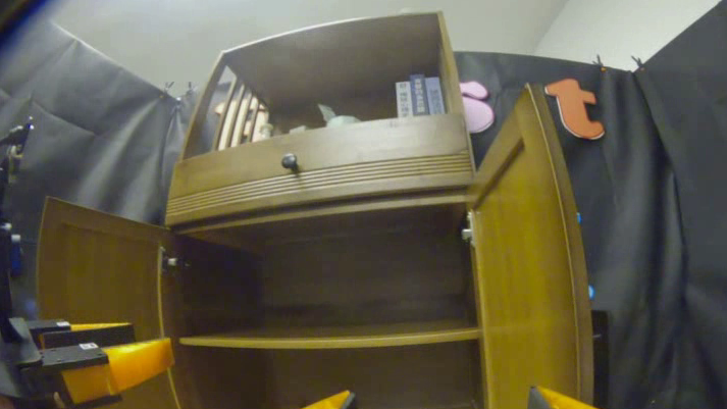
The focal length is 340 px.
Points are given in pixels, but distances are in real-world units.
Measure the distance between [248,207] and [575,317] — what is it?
49.6cm

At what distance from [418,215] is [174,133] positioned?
1.070 metres

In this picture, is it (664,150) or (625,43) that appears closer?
(664,150)

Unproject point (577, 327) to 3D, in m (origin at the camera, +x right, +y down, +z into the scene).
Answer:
(0.122, 0.079, 0.147)

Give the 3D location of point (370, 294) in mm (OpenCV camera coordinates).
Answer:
(14, 257, 807)

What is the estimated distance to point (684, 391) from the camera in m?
0.464

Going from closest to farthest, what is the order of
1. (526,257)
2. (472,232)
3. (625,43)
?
1. (526,257)
2. (472,232)
3. (625,43)

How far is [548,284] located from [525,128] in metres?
0.133

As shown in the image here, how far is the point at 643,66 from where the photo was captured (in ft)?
2.768

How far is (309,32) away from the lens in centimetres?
72.3

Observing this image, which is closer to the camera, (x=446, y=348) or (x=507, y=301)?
(x=507, y=301)

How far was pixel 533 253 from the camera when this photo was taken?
0.222 metres

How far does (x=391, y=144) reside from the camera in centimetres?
51.5

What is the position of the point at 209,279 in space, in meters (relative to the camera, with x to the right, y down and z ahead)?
(-0.345, 0.165, 0.646)

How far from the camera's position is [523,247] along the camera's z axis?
0.808 ft

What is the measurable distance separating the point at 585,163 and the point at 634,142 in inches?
9.34

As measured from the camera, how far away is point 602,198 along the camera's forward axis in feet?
2.580

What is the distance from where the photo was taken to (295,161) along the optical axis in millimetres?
526

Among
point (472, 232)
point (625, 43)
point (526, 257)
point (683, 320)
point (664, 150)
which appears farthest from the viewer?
point (625, 43)

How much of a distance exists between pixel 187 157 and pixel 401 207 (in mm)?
474

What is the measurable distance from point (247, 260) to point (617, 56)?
174.8 centimetres

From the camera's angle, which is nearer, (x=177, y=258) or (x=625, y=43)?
(x=177, y=258)

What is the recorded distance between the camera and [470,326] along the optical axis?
447 mm
